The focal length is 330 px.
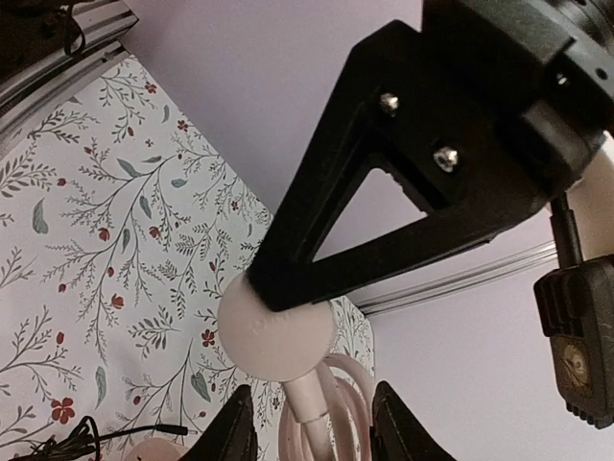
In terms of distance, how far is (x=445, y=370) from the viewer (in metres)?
0.57

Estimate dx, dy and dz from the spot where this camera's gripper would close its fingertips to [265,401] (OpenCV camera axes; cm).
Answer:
(-5.1, 14.6, 24.5)

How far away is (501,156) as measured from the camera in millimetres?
65

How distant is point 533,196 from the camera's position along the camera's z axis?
0.06 metres

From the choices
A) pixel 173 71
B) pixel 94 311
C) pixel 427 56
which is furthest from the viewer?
pixel 173 71

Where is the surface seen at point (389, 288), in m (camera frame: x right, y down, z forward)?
(0.185, 0.136, 0.721)

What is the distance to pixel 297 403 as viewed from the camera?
9.2 centimetres

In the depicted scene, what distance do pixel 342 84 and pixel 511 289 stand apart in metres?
0.69

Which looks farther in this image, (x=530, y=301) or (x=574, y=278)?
(x=530, y=301)

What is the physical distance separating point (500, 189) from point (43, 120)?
0.31 m

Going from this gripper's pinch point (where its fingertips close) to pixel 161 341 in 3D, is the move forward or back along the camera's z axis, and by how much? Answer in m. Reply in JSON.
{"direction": "forward", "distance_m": 0.161}

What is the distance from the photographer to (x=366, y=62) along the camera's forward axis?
0.08 metres

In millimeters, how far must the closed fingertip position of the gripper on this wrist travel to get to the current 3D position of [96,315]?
199

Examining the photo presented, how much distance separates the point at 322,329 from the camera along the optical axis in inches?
3.56

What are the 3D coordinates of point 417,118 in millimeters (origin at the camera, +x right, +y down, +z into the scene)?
(27, -27, 74)

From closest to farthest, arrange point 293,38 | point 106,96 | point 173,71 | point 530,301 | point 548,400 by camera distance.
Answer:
point 106,96 → point 293,38 → point 173,71 → point 548,400 → point 530,301

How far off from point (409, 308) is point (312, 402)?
673 mm

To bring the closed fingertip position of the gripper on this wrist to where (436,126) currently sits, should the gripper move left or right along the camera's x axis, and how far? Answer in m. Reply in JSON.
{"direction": "right", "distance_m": 0.029}

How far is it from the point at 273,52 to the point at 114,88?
197 mm

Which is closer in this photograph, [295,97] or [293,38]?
[293,38]

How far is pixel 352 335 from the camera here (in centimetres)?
61.7

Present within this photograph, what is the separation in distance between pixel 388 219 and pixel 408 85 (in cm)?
50.2

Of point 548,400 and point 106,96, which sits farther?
point 548,400

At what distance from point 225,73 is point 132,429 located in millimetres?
408

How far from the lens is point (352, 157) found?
0.314 feet

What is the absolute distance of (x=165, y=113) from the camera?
1.141ft

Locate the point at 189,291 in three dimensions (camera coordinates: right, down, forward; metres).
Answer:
(-0.117, 0.062, 0.304)
